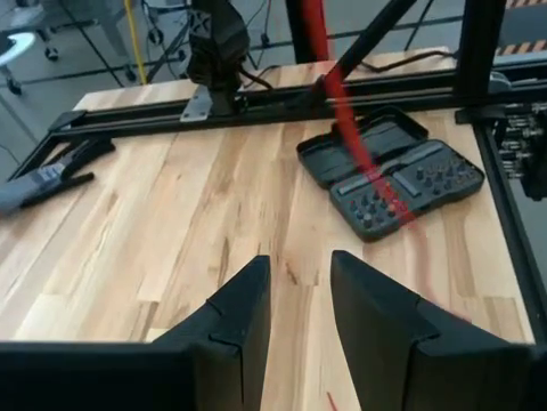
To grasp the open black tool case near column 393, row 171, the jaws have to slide right.
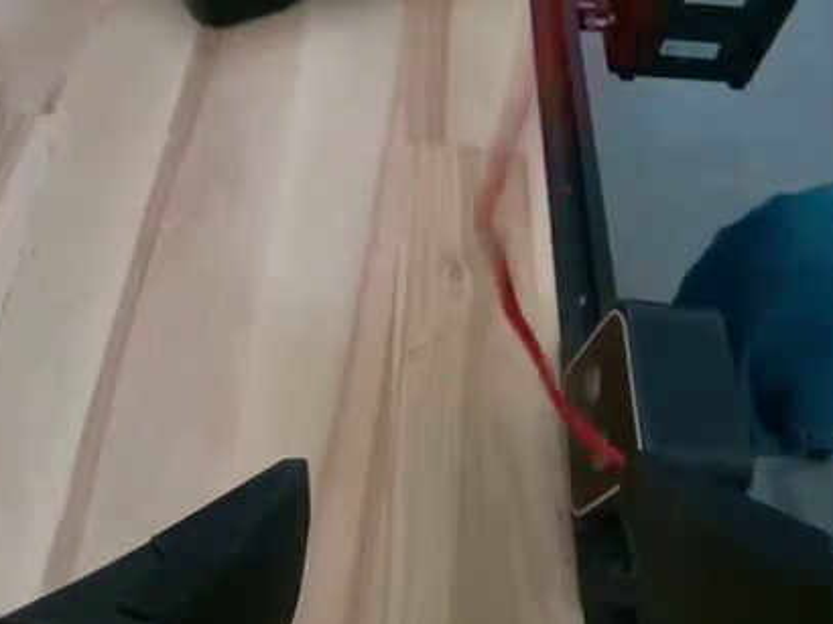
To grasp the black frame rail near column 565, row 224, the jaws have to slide right.
